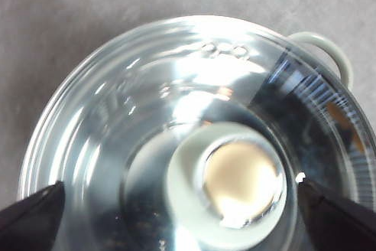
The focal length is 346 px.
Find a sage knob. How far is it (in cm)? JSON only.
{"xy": [228, 182], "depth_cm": 17.8}
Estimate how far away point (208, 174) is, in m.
0.178
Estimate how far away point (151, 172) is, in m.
0.319
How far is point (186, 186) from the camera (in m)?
0.195
